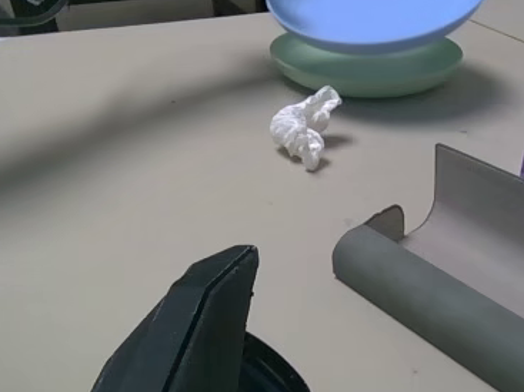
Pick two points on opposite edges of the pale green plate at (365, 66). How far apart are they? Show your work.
Physical size ≈ 16.4 cm
Opposite edges: (275, 63), (454, 70)
Size in pixels = √((454 - 275)² + (70 - 63)²) = 179 px
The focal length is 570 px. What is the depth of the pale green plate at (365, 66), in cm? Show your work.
Distance = focal length × physical size / size in pixels = 570 × 16.4 / 179 = 52.2 cm
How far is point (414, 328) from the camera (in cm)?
26.7
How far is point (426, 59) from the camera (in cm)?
54.3
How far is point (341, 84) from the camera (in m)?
0.491
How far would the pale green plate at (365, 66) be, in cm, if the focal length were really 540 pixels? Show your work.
Distance = focal length × physical size / size in pixels = 540 × 16.4 / 179 = 49.5 cm
